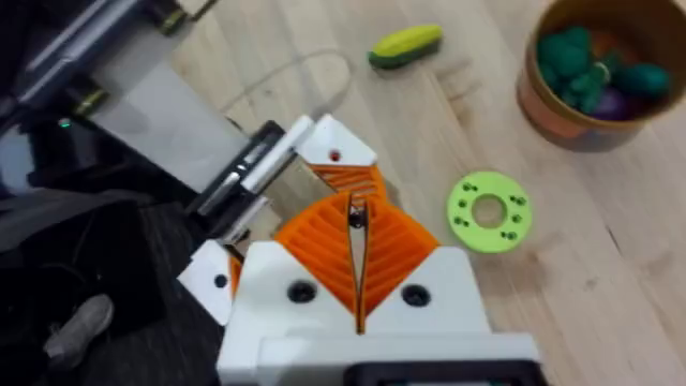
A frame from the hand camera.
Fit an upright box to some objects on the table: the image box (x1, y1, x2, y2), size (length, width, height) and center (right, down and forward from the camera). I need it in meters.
- lime green plastic ring: [447, 172, 533, 253], [0.085, 0.084, 0.018], [0.159, 0.020, 0.427] m
- yellow and green toy vegetable: [368, 25, 443, 70], [0.085, 0.032, 0.032], [0.072, -0.166, 0.450] m

